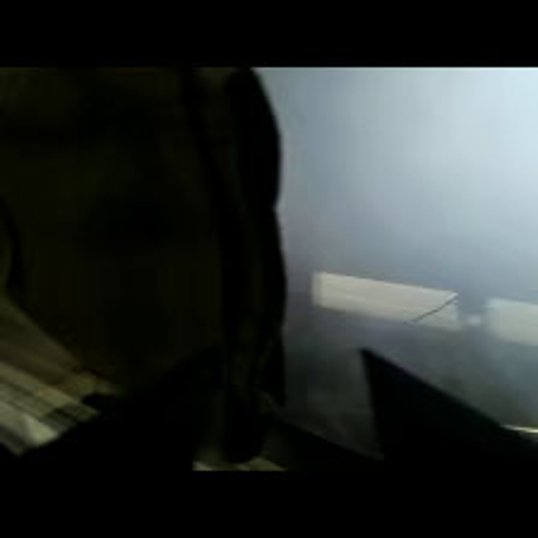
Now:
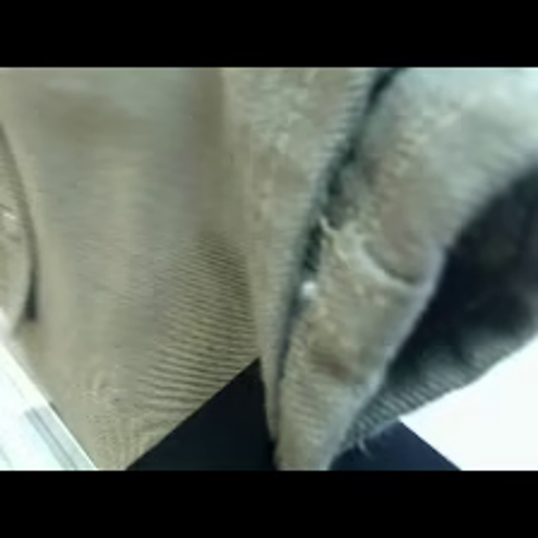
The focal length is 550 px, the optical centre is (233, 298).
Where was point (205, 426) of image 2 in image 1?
on the gripper
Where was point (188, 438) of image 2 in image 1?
on the gripper
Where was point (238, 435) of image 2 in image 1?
on the gripper
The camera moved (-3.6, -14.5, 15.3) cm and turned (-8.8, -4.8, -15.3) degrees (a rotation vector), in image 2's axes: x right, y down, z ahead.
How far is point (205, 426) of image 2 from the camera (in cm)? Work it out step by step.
Same point in image 1: it moves with the camera, so can't triangulate
Depth by eye ≈ 11.3 cm
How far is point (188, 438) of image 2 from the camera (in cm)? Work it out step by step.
Same point in image 1: it moves with the camera, so can't triangulate
Depth by eye ≈ 10.8 cm
